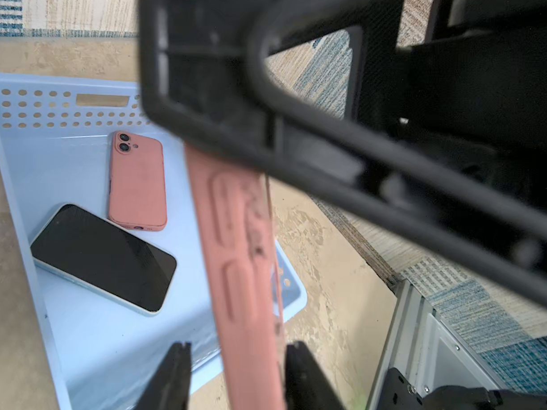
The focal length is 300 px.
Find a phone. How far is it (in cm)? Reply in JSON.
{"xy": [82, 248], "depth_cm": 31.8}
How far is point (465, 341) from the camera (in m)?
0.554
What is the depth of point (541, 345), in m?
0.487
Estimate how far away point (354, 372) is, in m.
0.408
